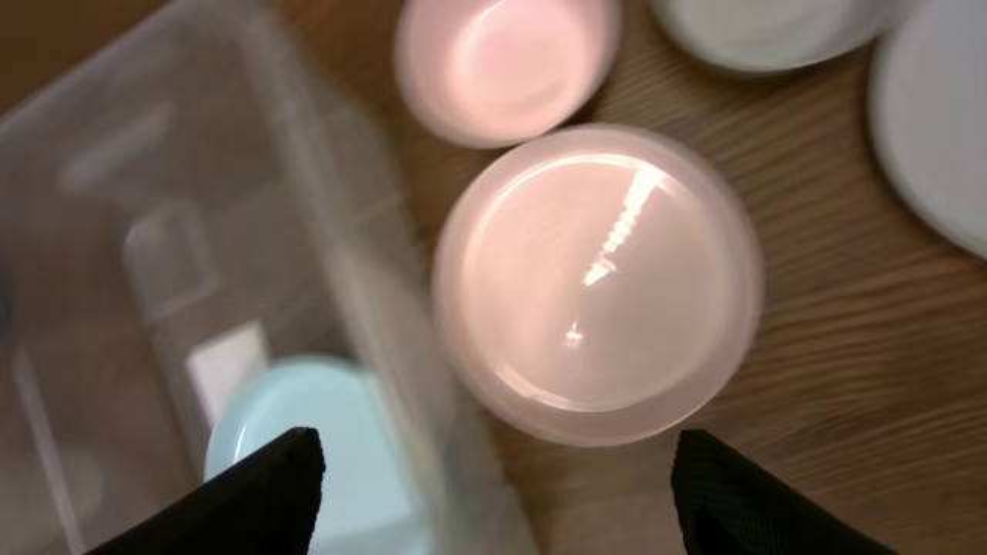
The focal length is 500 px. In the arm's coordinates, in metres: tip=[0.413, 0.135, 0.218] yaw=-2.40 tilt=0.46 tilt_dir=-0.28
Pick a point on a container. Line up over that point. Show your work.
Container: at (204, 222)
Spot straight below the gripper: (580, 317)
Gap right in the picture ≈ -0.292 m
Gap up in the picture ≈ 0.063 m
Picture right, in the arm's axes = (cos(yaw), sin(yaw)) = (cos(-2.40), sin(-2.40)) = (-0.737, -0.675)
Picture up, in the arm's axes = (-sin(yaw), cos(yaw)) = (0.675, -0.737)
Move = gap right * picture right + gap up * picture up = -0.292 * (-0.737, -0.675) + 0.063 * (0.675, -0.737) = (0.258, 0.151) m
New position = tip + move = (0.413, 0.135) + (0.258, 0.151) = (0.671, 0.286) m
Distance to move = sqrt(0.258^2 + 0.151^2) = 0.299 m
Lined up to begin with (within 0.02 m)? 0.299 >= 0.02, so no
